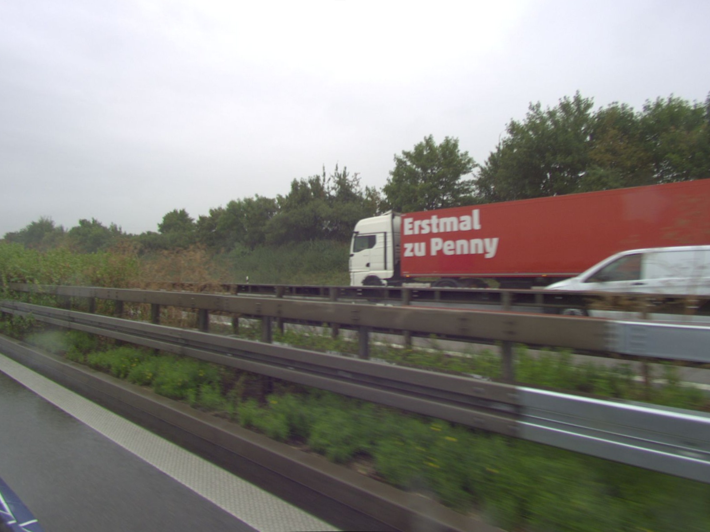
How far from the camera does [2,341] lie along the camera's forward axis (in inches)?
346

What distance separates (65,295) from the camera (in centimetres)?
882

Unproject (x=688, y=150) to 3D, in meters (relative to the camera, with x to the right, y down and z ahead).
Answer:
(18.88, -6.40, 25.61)

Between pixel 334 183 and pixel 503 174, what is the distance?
1987 centimetres

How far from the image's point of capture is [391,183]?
40.8 m

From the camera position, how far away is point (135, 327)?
11175mm

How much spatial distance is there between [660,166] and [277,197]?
37.5m

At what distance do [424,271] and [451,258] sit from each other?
53.3 inches

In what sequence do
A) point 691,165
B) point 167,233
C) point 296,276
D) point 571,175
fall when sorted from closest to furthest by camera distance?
point 691,165 → point 571,175 → point 296,276 → point 167,233

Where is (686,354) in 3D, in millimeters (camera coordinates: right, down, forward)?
(1696, 443, 2313)

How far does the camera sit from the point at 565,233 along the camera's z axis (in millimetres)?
14365

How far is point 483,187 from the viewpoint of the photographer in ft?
120

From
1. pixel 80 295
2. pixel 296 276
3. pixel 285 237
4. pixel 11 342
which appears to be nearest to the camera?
pixel 80 295

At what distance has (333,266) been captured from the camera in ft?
120

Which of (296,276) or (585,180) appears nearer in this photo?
(585,180)

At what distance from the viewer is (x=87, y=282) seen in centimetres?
934

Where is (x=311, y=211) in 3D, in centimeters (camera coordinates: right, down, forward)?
(-427, -521, 4305)

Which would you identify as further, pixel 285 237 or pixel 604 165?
pixel 285 237

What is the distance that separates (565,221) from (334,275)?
23.2 metres

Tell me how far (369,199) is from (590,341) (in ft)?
127

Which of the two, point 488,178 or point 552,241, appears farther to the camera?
point 488,178

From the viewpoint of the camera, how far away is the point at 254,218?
50.0 m

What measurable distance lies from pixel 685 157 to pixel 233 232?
41.8m
